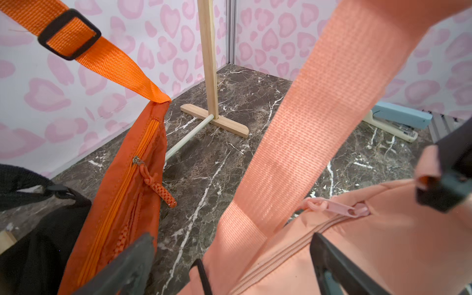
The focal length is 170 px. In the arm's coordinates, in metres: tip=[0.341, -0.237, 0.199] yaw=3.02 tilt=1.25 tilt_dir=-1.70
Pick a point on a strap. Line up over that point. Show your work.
Strap: pixel (107, 55)
Spot straight below the gripper: (229, 289)
Gap right in the picture ≈ -0.141 m
Gap up in the picture ≈ 0.172 m
Picture right, in the arm's axes = (cos(yaw), sin(yaw)) = (cos(3.02), sin(3.02)) = (-0.993, 0.121)
Picture up, in the arm's axes = (-sin(yaw), cos(yaw)) = (-0.121, -0.993)
Move = gap right × picture right + gap up × picture up = -0.141 × (-0.993, 0.121) + 0.172 × (-0.121, -0.993) = (0.119, -0.188) m
New position = tip + move = (0.341, -0.237) + (0.119, -0.188) = (0.460, -0.425) m
Distance to move = √(0.119² + (-0.188)²) = 0.222 m
Lined up before the move (within 0.02 m)? 0.222 ≥ 0.02, so no
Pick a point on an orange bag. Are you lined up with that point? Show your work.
Orange bag: pixel (123, 215)
Spot straight below the gripper: (229, 289)
Gap right in the picture ≈ -0.142 m
Gap up in the picture ≈ 0.063 m
Picture right, in the arm's axes = (cos(yaw), sin(yaw)) = (cos(3.02), sin(3.02)) = (-0.993, 0.121)
Picture up, in the arm's axes = (-sin(yaw), cos(yaw)) = (-0.121, -0.993)
Move = gap right × picture right + gap up × picture up = -0.142 × (-0.993, 0.121) + 0.063 × (-0.121, -0.993) = (0.133, -0.080) m
New position = tip + move = (0.341, -0.237) + (0.133, -0.080) = (0.474, -0.317) m
Distance to move = √(0.133² + (-0.080)²) = 0.155 m
Lined up (within 0.02 m)? 0.155 ≥ 0.02, so no
